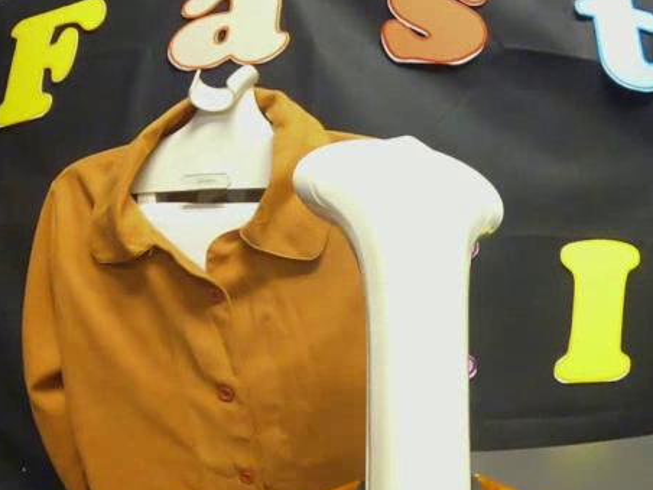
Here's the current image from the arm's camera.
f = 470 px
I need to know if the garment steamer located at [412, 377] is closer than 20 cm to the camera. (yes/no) yes
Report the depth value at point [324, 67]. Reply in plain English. That's 78.2 cm.
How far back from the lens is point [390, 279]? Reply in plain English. Around 12.8 cm.
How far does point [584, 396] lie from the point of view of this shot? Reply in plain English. Approximately 76.0 cm.
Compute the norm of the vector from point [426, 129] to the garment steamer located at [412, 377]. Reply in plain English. Approximately 72.6 cm.
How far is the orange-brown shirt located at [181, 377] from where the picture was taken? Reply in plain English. The camera is 39.6 cm from the orange-brown shirt located at [181, 377].
